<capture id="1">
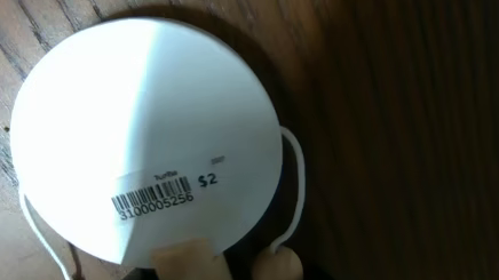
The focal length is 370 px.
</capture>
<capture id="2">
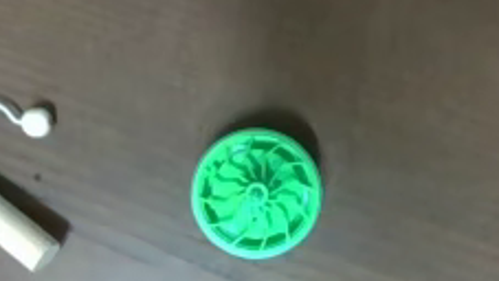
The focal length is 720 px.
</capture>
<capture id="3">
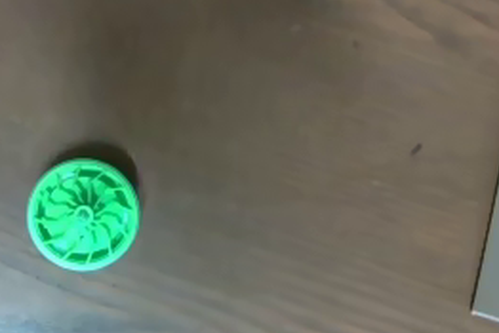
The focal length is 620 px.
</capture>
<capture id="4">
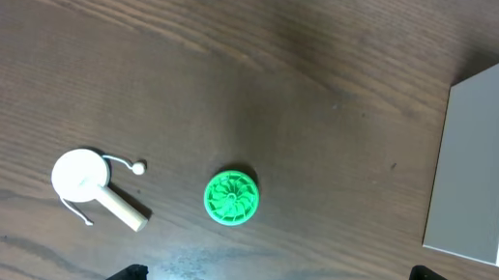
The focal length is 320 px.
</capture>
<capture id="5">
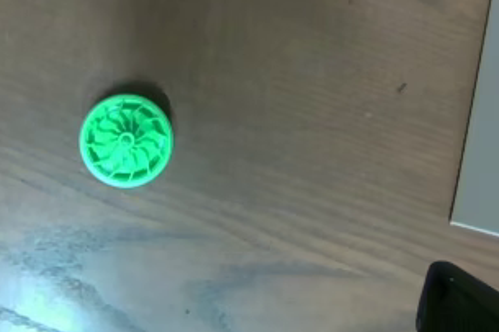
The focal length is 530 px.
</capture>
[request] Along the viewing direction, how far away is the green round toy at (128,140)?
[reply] 0.297 meters.
